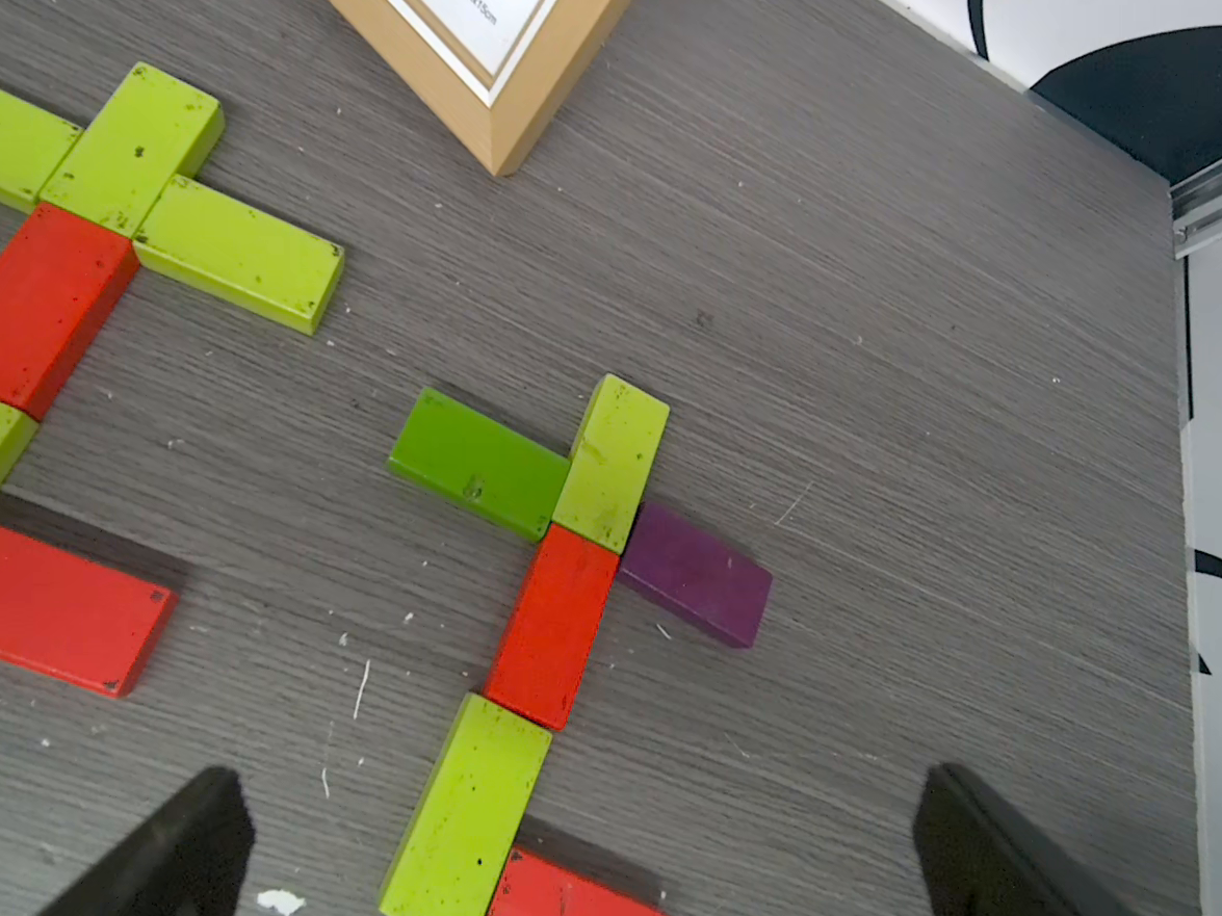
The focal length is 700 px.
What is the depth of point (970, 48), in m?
0.46
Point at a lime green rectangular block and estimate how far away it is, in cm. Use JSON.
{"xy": [448, 860], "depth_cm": 20.8}
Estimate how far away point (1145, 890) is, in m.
0.30
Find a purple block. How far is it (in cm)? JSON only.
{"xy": [677, 561], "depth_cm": 25.9}
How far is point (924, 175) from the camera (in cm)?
38.8
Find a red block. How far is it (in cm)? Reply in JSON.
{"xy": [19, 600], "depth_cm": 19.2}
